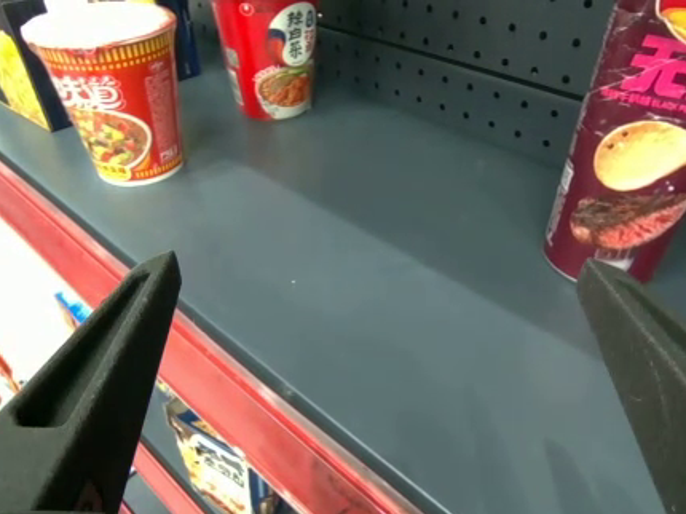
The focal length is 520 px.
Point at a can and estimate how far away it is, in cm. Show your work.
Pixel: (264, 26)
Edge pixels: (225, 59), (311, 59)
Size in pixels = 311 - 225 = 86 px
True size ≈ 7.2 cm
Depth = focal length * true size / size in pixels = 520 * 7.2 / 86 = 43.5 cm
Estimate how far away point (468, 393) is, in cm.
25.1
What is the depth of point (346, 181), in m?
0.39
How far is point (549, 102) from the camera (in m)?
0.39
